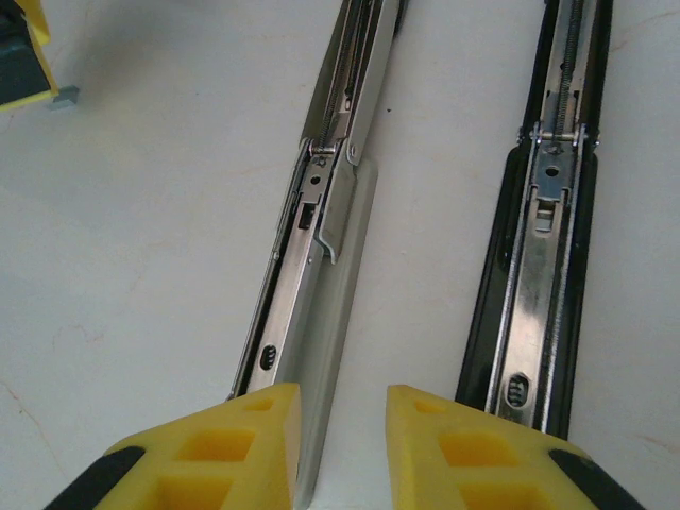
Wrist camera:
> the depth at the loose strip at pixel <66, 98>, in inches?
Its depth is about 11.6 inches.
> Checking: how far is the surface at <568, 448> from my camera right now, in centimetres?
6.4 centimetres.
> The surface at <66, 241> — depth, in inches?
Estimated at 9.8 inches.
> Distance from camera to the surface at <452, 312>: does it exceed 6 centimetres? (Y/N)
Y
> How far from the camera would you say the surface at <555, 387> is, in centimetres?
Roughly 11.6 centimetres from the viewpoint.
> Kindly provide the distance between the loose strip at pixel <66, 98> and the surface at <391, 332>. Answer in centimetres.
28.8 centimetres or so.
